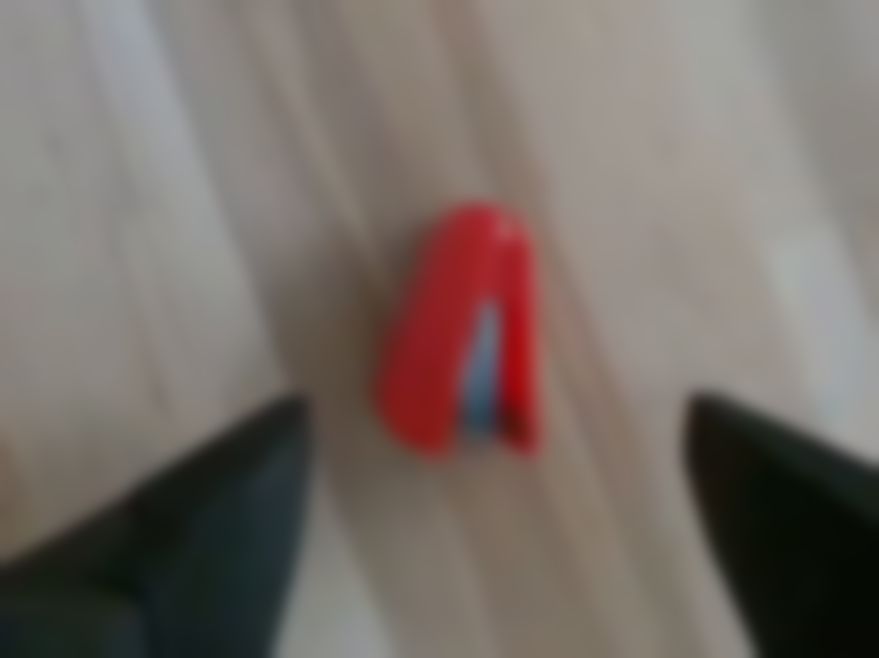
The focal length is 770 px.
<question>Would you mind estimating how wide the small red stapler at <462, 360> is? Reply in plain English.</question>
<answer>Measured across, the small red stapler at <462, 360> comes to 0.9 in.</answer>
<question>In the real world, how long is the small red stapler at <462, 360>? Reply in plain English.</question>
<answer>The object referred to as the small red stapler at <462, 360> is roughly 1.4 in long.</answer>
